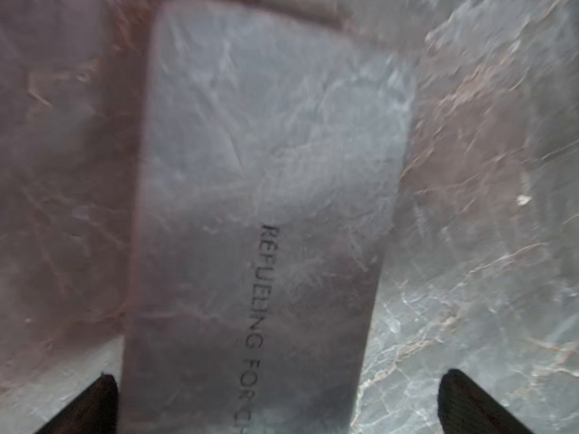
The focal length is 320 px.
If I want the fingers aimed exactly at the closed case at (262, 217), how do I shift them without going forward?
a. left 0.5 centimetres, then up 4.8 centimetres
b. left 0.5 centimetres, then down 4.8 centimetres
-> a
If I want the fingers aimed exactly at the shut grey case at (262, 168), how do I shift them without going forward?
a. left 0.5 centimetres, then down 5.9 centimetres
b. left 0.5 centimetres, then up 5.9 centimetres
-> b
how far forward along the approach axis is the shut grey case at (262, 168) relative to the finger tips
-> 1.3 centimetres
Along the tool's pointing axis, how far past the tip is the closed case at (262, 217)?
-> 1.0 centimetres
